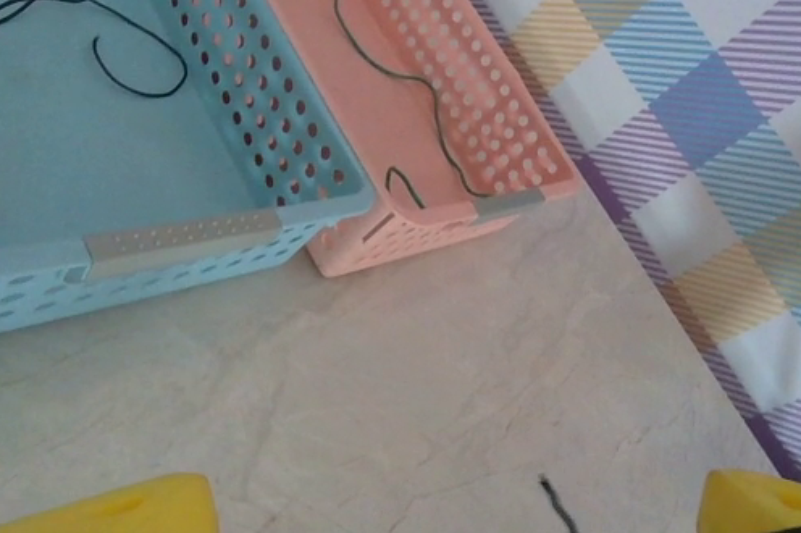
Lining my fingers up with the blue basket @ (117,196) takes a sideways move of 16.8 cm to the left.
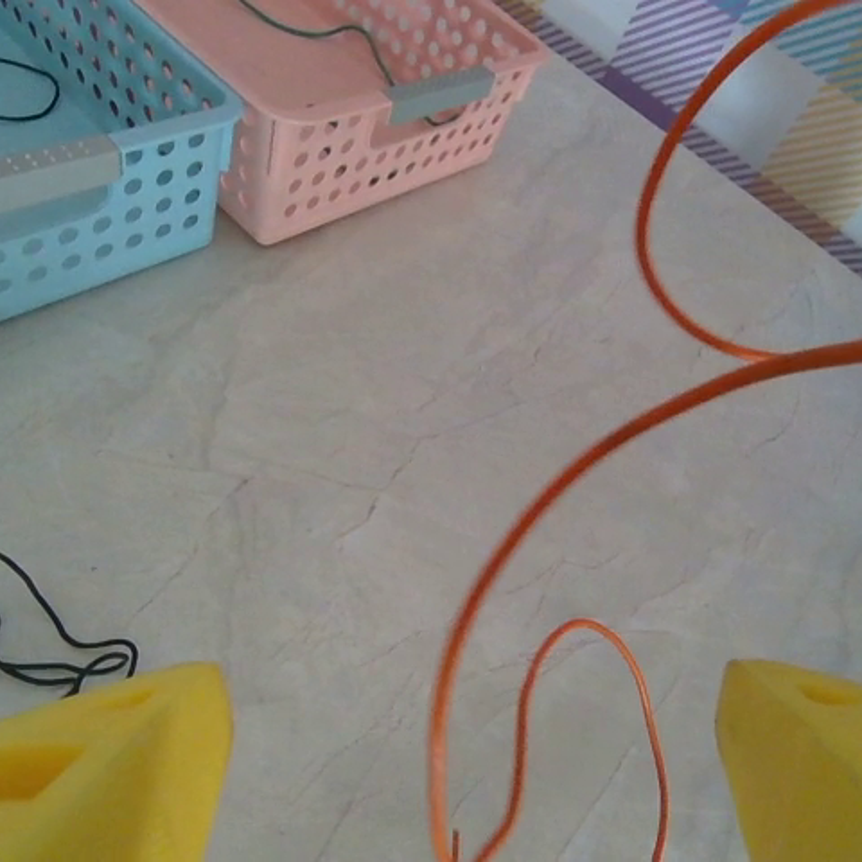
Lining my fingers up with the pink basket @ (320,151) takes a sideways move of 7.0 cm to the left.
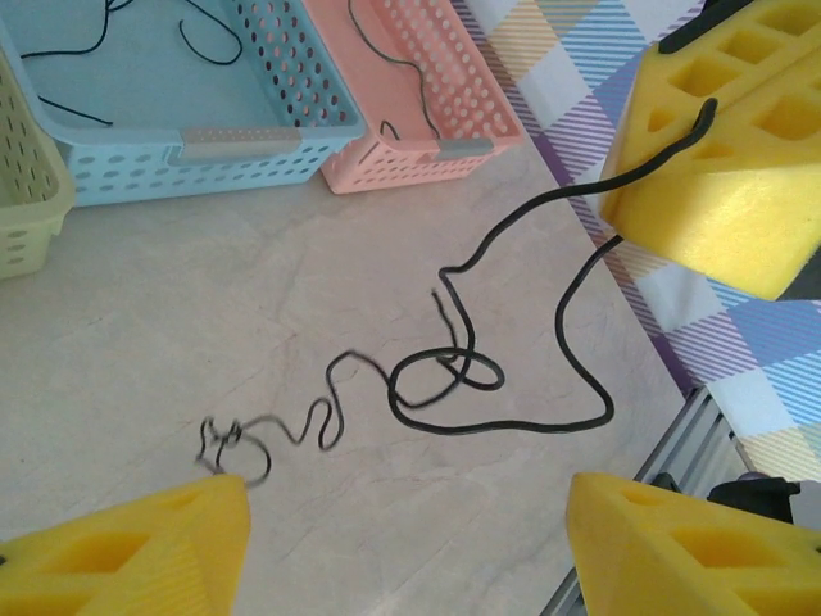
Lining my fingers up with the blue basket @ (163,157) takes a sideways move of 14.0 cm to the left.
